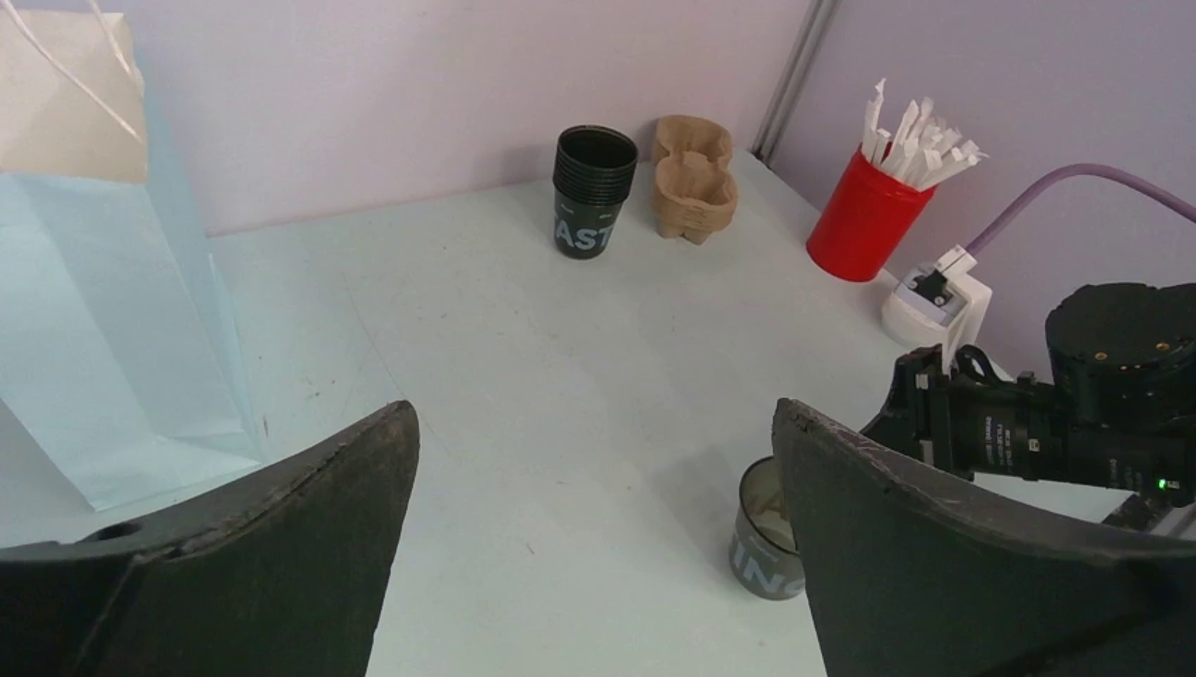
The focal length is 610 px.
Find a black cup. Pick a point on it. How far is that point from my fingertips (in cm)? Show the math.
Where the fingertips would meet: at (594, 413), depth ≈ 14.9 cm
Black cup: at (595, 151), depth ≈ 68.9 cm
Ahead = object depth - fingertip depth = 68.9 - 14.9 = 54.0 cm
Right of the fingertips ≈ -0.4 cm
Down from the fingertips ≈ -23.4 cm
Total distance = √(ahead² + right² + down²) = √(54.0² + (-0.4)² + (-23.4)²) = 58.9 cm
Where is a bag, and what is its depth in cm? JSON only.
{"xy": [121, 370], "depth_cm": 37.4}
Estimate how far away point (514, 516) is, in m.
0.50
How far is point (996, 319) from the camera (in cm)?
81.5
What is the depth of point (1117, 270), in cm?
68.4
